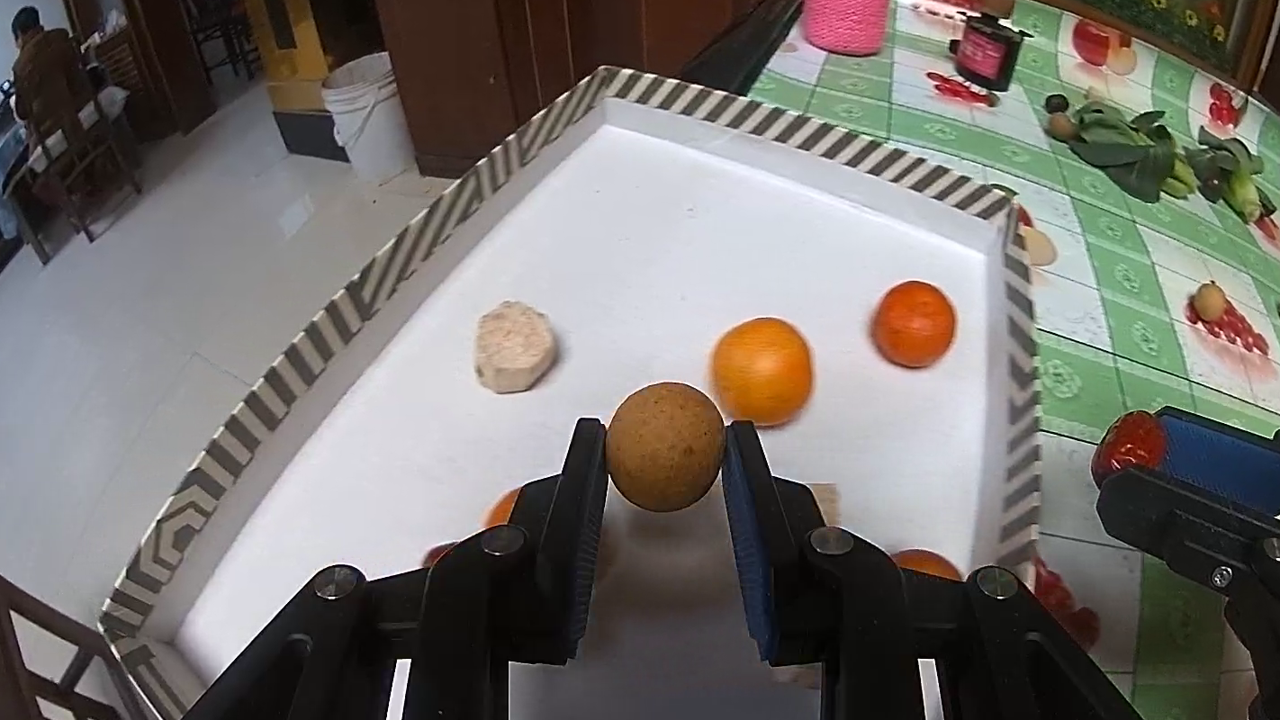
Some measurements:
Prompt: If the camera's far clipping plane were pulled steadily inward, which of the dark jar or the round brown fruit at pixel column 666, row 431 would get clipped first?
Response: the dark jar

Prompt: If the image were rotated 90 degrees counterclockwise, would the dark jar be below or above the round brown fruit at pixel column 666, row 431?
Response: above

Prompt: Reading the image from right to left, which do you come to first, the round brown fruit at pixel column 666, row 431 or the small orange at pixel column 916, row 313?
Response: the small orange

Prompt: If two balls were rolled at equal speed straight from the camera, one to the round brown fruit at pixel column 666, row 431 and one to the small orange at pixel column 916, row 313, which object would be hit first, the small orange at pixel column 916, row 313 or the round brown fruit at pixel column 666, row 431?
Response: the round brown fruit

